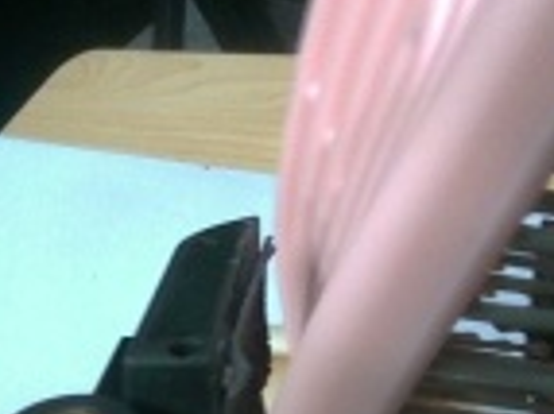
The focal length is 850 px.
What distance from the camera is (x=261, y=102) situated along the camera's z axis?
0.42m

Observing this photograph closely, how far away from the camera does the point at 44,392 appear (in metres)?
0.32

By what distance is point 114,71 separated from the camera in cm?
51.2

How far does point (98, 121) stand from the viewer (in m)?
0.47

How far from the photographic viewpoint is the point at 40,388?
0.32 m

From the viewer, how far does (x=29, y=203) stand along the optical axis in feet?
1.35

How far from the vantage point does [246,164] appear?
39.1 centimetres

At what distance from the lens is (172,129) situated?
438 millimetres

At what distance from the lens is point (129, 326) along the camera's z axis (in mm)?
323
